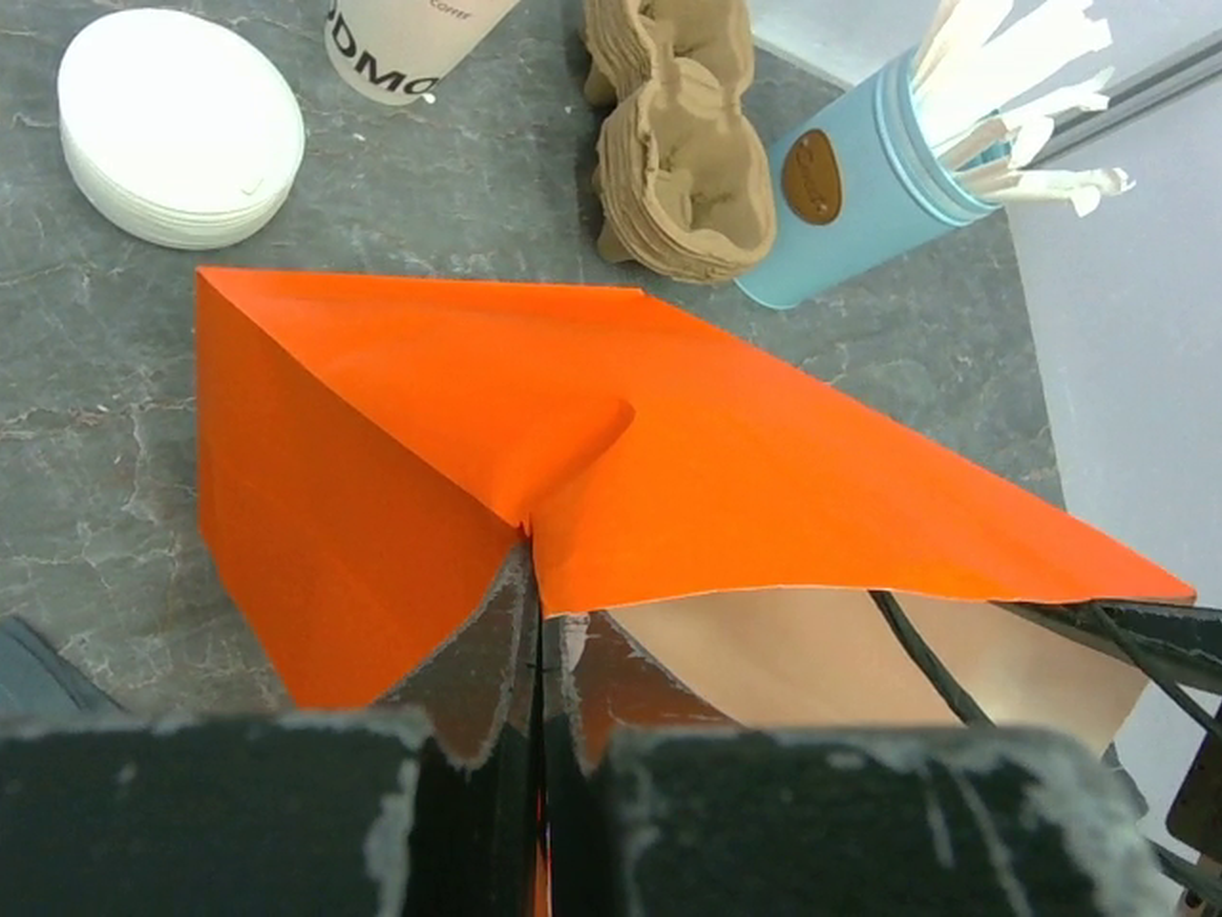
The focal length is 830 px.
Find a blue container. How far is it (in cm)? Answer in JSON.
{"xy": [896, 201], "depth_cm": 46.4}
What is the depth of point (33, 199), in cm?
33.5
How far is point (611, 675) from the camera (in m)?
0.089
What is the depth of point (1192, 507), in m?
0.708
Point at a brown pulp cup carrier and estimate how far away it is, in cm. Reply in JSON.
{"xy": [684, 167], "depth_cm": 51.1}
